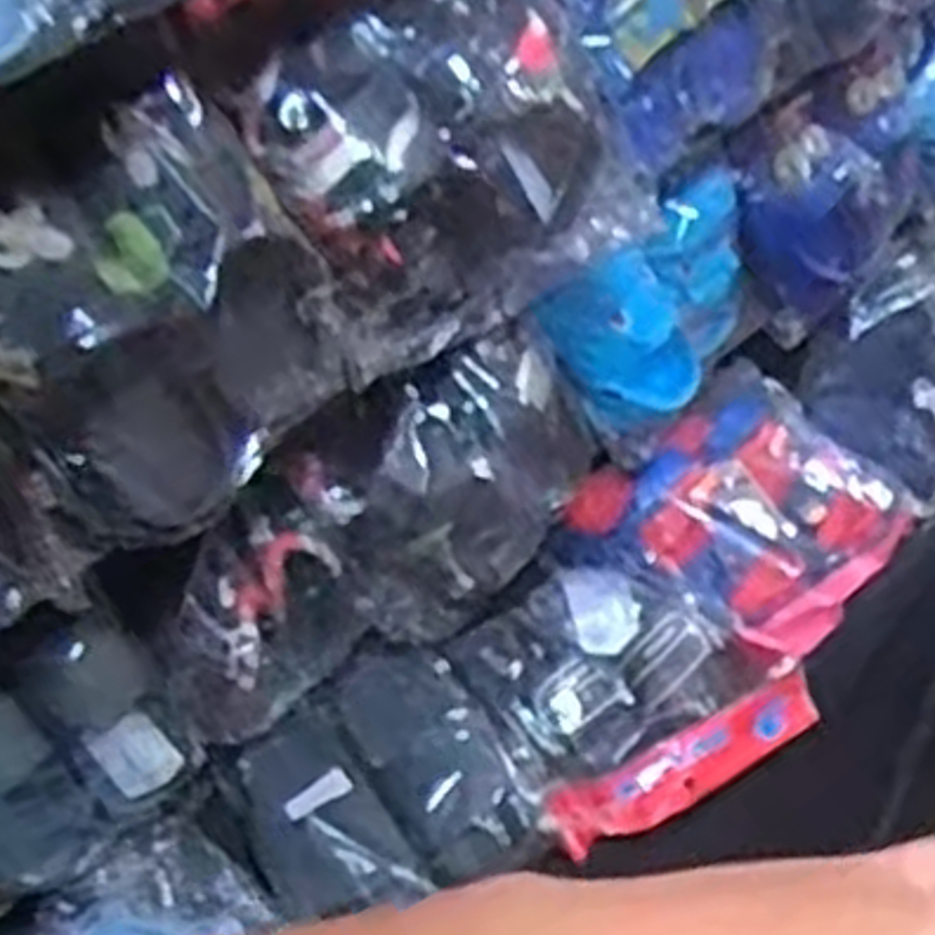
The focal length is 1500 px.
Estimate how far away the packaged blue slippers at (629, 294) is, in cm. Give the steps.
Edges: (539, 335), (733, 188)
Real size ≈ 16.7 cm
Size in the image = sqrt((733 - 539)^2 + (335 - 188)^2) = 243 px
Distance = focal length * real size / size in the image = 1500 * 16.7 / 243 = 103.1 cm
